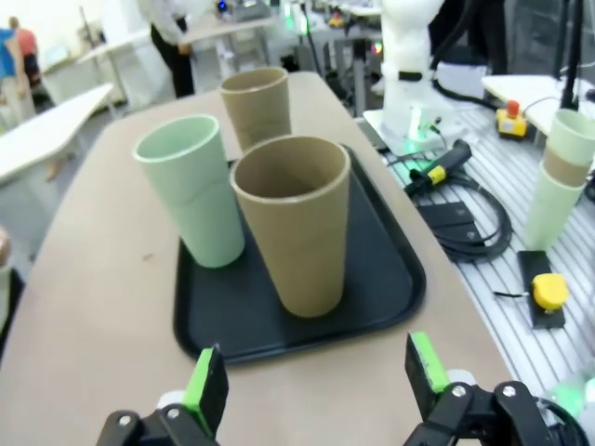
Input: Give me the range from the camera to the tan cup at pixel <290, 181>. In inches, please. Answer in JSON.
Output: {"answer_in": 11.4}
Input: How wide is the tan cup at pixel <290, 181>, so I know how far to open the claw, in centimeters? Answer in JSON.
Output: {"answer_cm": 7.2}
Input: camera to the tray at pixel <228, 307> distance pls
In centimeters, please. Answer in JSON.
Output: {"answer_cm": 34.6}
